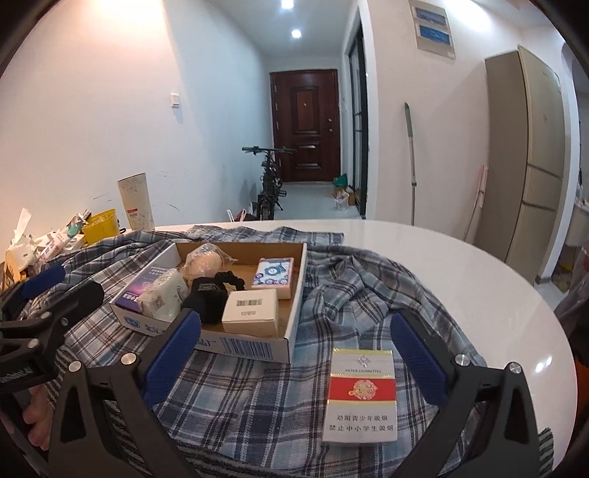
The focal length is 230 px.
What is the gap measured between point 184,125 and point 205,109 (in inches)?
14.39

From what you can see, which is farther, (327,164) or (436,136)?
(327,164)

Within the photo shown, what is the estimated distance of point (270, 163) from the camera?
241.3cm

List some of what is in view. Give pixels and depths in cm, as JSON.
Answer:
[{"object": "white tabletop", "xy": [459, 265], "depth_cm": 34.1}, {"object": "cigarette pack", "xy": [361, 396], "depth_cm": 14.0}, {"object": "yellow container", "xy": [99, 226], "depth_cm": 41.3}, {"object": "tall white cylinder", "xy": [136, 202], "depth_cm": 46.6}]

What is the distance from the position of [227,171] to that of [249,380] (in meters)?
2.12

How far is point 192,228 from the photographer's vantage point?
545 millimetres

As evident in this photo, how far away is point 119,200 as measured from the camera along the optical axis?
806mm

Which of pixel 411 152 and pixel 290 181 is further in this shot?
pixel 290 181

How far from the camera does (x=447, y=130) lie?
1.16 m

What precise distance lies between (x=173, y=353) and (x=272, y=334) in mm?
139

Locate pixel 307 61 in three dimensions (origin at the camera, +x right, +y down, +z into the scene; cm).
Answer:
(24.8, -327.9, 303.6)

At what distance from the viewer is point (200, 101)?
4.521 ft

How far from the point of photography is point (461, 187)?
1317 millimetres

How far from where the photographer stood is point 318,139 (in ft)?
12.44

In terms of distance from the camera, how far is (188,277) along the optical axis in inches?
11.98

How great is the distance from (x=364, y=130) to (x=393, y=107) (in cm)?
110.1

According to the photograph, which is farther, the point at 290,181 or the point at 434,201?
the point at 290,181

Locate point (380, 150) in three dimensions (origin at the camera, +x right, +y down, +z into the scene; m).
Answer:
(0.574, -0.627, 1.319)
